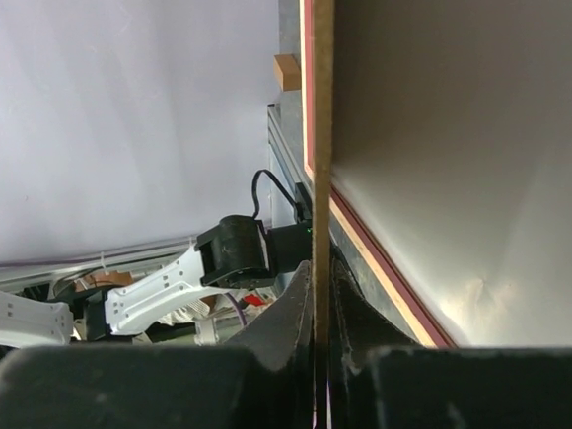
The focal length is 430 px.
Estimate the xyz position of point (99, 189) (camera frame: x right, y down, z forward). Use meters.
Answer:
(-0.335, -0.044, 0.806)

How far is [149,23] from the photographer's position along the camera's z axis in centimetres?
64.5

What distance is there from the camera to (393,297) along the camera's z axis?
32.3 cm

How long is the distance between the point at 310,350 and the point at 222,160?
0.778 meters

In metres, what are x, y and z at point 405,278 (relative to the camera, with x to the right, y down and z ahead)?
(0.096, 0.051, 0.330)

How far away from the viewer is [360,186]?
0.402 meters

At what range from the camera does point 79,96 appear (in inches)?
27.16

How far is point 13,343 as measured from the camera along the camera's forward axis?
1.795 feet

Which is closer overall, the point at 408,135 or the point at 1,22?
the point at 408,135

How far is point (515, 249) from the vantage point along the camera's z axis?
206 mm

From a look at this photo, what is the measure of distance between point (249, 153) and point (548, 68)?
0.689 meters

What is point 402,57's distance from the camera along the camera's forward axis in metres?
0.286

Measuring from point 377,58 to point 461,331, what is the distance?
0.209 m

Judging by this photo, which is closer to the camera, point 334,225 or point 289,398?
point 289,398

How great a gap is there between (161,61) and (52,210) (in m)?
0.349

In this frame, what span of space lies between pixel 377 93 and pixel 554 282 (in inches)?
8.01

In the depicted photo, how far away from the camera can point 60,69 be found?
660 millimetres

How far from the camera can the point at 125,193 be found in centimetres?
82.6

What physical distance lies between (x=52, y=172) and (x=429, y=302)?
0.692 m

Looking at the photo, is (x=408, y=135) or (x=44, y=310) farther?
(x=44, y=310)

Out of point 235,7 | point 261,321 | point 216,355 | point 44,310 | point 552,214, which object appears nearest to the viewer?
point 216,355

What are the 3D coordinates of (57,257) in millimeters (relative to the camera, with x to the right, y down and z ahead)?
(-447, 86, 883)

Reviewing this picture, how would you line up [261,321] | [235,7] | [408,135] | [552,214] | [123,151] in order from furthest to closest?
1. [123,151]
2. [235,7]
3. [408,135]
4. [552,214]
5. [261,321]
